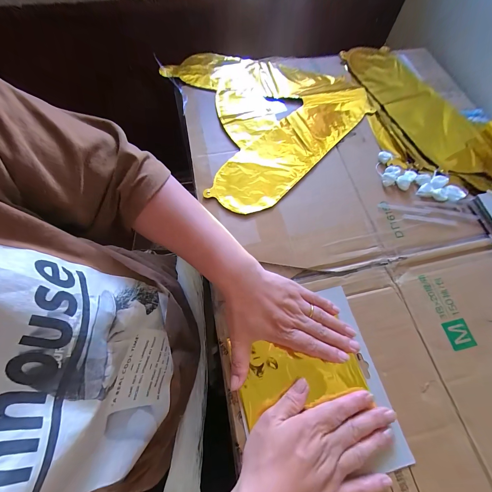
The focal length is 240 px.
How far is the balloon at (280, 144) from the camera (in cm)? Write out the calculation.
Opposite edges: (159, 68), (375, 110)
True span ≈ 41.9 cm
Apparent span = √((375 - 159)² + (110 - 68)²) = 220 px
Distance = focal length × true span / apparent span = 240 × 41.9 / 220 = 45.7 cm
